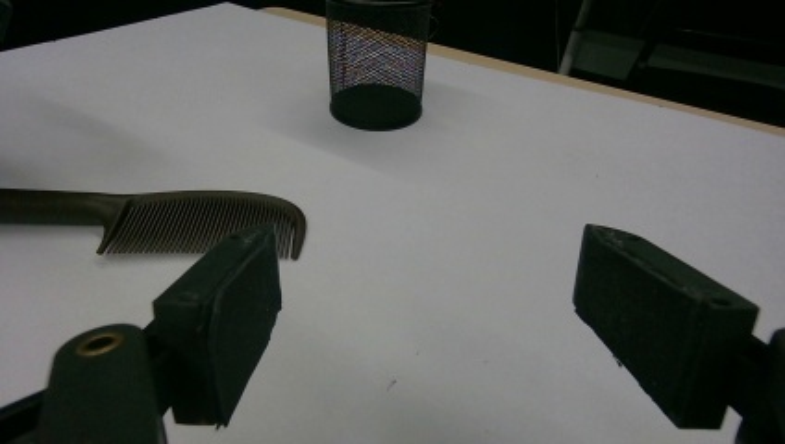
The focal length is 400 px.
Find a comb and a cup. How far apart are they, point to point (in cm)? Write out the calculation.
Comb: pixel (187, 221), depth ≈ 23.5 cm
Cup: pixel (378, 63), depth ≈ 30.0 cm
Difference in the image plane ≈ 16.1 cm
Depth difference = 30.0 − 23.5 = 6.5 cm
Straight-line distance = √(difference in the image plane² + depth difference²) = √(16.1² + 6.5²) = 17.4 cm
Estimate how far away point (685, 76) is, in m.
1.064
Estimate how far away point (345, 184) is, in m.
0.280
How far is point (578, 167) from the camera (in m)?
0.311
